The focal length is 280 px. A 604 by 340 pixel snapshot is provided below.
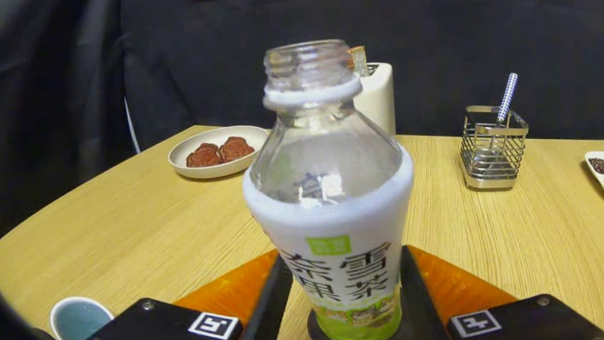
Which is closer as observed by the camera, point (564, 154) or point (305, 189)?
point (305, 189)

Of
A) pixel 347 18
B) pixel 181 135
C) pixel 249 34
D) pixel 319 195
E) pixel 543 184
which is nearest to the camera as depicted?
pixel 319 195

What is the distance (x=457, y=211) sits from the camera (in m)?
0.22

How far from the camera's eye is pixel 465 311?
76 millimetres

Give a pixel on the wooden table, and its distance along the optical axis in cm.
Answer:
(564,245), 14.5 cm

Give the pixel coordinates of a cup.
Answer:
(77, 320)

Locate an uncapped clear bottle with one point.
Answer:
[330, 193]

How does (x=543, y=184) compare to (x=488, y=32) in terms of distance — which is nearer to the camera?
(x=543, y=184)

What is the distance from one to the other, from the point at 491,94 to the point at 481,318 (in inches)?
19.48

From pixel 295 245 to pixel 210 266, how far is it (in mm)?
215

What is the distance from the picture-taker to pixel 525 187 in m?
0.22

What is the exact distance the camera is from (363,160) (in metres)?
0.08

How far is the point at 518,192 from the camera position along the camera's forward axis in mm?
216

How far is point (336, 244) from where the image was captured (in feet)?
0.27

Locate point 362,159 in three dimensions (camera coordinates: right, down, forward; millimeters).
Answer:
(17, -3, 80)

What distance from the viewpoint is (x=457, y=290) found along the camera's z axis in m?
0.09

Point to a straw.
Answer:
(507, 97)

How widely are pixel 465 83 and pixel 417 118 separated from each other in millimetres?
123

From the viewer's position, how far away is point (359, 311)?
111mm

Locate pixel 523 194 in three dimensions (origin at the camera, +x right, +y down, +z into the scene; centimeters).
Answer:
(20.9, 3.6, 21.2)

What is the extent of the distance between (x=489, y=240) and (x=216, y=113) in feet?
2.43

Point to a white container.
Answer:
(378, 97)
